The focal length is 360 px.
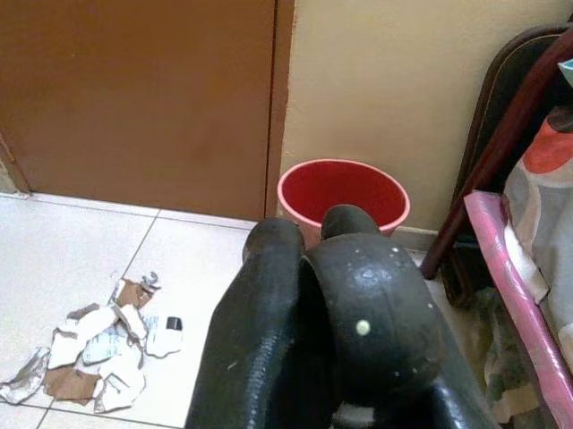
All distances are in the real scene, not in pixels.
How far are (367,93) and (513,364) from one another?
0.623m

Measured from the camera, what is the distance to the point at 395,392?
0.070 metres

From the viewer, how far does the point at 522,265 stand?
619 millimetres

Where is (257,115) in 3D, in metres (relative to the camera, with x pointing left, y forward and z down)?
(0.073, 0.900, -0.220)

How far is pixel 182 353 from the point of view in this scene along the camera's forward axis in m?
0.812

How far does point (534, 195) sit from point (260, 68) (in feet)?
1.973

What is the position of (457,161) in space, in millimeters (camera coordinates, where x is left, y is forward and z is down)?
(-422, 904, -109)

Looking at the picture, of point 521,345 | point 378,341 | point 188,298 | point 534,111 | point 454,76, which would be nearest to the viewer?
point 378,341

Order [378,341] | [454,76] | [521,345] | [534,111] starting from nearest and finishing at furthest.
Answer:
1. [378,341]
2. [521,345]
3. [534,111]
4. [454,76]

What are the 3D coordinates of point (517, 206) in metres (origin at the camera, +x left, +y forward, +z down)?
(-0.433, 0.687, 0.002)

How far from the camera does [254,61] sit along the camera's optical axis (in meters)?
0.814

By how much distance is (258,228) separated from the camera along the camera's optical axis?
9.4 centimetres

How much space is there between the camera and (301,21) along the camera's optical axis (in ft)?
2.464

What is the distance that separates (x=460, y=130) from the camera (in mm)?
852

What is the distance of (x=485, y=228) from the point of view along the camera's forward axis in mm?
717

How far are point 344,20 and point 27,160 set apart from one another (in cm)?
95.8

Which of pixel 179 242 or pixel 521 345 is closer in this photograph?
pixel 521 345

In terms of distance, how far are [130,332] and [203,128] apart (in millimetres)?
519

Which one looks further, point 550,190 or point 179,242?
point 179,242

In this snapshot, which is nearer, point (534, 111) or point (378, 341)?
point (378, 341)

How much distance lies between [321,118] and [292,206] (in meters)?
0.224

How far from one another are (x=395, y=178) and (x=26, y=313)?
95.6cm

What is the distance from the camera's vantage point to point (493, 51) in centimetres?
73.2
